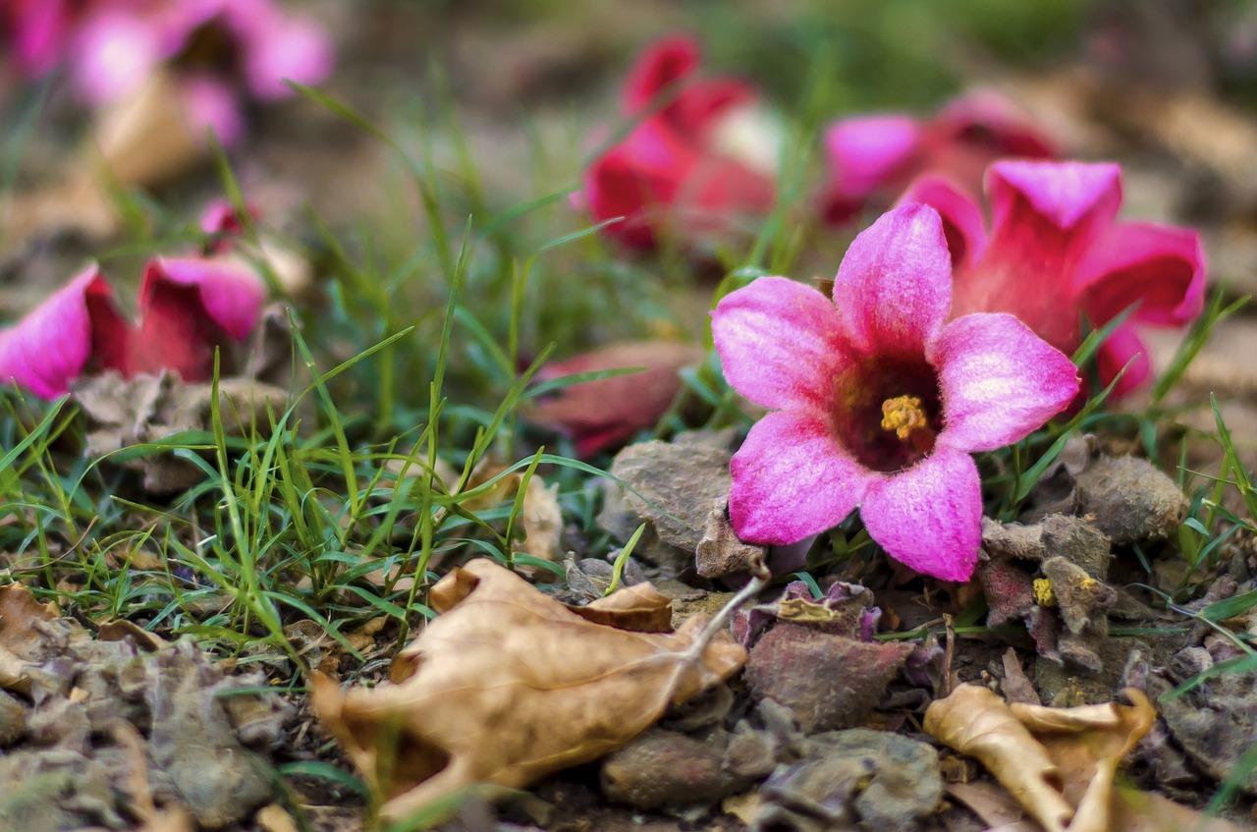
does the pink flower near (880, 399) sit closer to the lens than the fallen leaf on soil near (510, 692) does
Answer yes or no. No.
Based on this photo, what's the distance between the small stone near (822, 674) and the fallen leaf on soil near (510, 692)? Answer in a sentence. From the small stone near (822, 674) to the fallen leaf on soil near (510, 692) it is 4.6 cm.
Compute the depth of the small stone near (822, 674) in camera coordinates. Answer in a sentence. Measured from the camera, the small stone near (822, 674) is 22.7 cm away.
